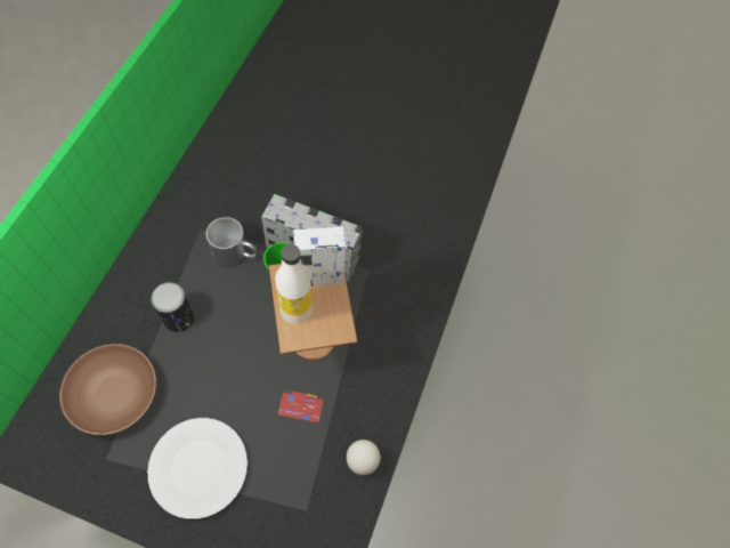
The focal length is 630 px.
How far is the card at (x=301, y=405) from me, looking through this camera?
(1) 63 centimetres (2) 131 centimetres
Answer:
2
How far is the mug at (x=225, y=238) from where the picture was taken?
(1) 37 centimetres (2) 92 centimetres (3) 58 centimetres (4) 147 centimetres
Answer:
4
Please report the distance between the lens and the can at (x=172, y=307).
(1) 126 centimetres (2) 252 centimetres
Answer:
1
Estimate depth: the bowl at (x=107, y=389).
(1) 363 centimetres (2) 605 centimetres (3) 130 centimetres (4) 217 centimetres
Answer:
3
